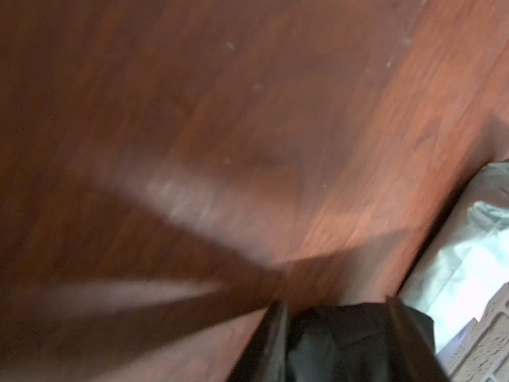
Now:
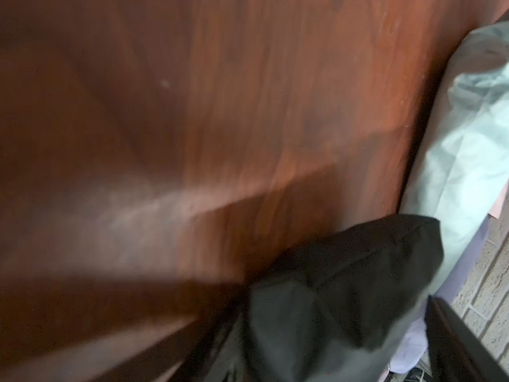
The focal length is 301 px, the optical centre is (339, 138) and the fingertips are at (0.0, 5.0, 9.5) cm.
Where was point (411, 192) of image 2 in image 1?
[416, 278]
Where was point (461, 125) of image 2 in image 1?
[472, 238]
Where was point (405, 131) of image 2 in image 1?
[425, 228]
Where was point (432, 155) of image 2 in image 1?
[443, 253]
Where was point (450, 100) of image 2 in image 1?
[468, 217]
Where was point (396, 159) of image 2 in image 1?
[413, 248]
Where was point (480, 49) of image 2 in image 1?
[496, 184]
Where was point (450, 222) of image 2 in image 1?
[444, 315]
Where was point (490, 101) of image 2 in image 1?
[498, 227]
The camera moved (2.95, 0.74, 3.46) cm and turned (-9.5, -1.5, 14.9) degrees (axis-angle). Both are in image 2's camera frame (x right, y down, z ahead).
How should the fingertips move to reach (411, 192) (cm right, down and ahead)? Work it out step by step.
In image 1: (416, 278)
Lens distortion: small
Corrected for the turn = (416, 278) rotated by (9.5, 1.5, -14.9) degrees = (446, 199)
Parallax in x = 446 − 411 = 35 px
Pixels from centre = 446 − 339 = 107 px
Depth = (focal length × move right − pixels from centre × move ahead) / parallax = (301 × 2.95 − 107 × 3.46) / 35 = (887.95 − 370.22) / 35 = 517.73 / 35 = 14.8 cm
Right of the camera ≈ 3.5 cm
Down from the camera ≈ 2.5 cm
From the fingertips = (right, down, depth) − fingertips = (3.5, 2.5, 14.8) − (0.0, 5.0, 9.5) = (3.5, -2.5, 5.3) cm
Is that point where the fingertips would close? no
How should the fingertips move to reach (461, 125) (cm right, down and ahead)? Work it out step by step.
In image 1: (472, 238)
Lens distortion: small
Corrected for the turn = (472, 238) rotated by (9.5, 1.5, -14.9) degrees = (492, 149)
Parallax in x = 492 − 461 = 31 px
Pixels from centre = 492 − 339 = 153 px
Depth = (focal length × move right − pixels from centre × move ahead) / parallax = (301 × 2.95 − 153 × 3.46) / 31 = (887.95 − 529.38) / 31 = 358.57 / 31 = 11.6 cm
Right of the camera = (x − centre x) × depth / focal length = (461 − 339) × 11.6 / 301 = 4.7 cm
Down from the camera = (y − centre y) × depth / focal length = (125 − 138) × 11.6 / 301 = -0.5 cm
From the fingertips = (right, down, depth) − fingertips = (4.7, -0.5, 11.6) − (0.0, 5.0, 9.5) = (4.7, -5.5, 2.1) cm
Is that point where the fingertips would close? no
